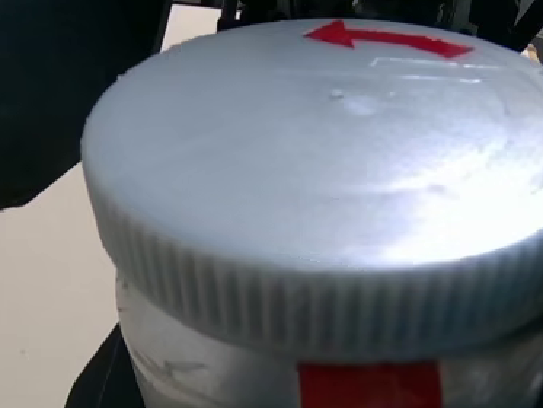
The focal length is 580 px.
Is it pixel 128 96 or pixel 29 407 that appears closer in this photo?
pixel 128 96

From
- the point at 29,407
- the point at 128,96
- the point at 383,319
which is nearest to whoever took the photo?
the point at 383,319

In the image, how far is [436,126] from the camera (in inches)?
2.55

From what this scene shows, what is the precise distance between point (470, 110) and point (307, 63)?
0.87 inches

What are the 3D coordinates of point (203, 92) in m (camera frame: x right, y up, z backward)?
(-0.008, 0.014, -0.073)

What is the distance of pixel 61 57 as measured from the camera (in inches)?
3.76

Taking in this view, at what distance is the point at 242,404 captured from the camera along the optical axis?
0.199 ft

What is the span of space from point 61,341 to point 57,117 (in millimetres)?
174

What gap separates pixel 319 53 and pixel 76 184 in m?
0.29

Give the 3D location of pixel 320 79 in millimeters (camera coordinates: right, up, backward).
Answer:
(6, 15, -74)

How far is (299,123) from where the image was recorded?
0.07 meters

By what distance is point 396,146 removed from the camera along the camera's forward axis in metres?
0.06

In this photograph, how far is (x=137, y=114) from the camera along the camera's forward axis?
0.229ft

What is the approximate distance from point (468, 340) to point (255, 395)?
0.02 metres

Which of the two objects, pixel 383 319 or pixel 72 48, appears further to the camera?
pixel 72 48

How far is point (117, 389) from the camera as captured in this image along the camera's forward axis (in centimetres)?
8.1

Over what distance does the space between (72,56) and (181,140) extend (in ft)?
0.14

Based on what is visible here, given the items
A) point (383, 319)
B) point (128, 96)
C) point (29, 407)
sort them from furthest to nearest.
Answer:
point (29, 407)
point (128, 96)
point (383, 319)

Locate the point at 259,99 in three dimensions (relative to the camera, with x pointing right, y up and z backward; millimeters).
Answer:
(-1, 12, -70)

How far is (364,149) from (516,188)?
16 mm

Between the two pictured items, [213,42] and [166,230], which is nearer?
[166,230]

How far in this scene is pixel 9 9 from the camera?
85 millimetres

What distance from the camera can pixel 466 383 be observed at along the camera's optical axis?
59 mm
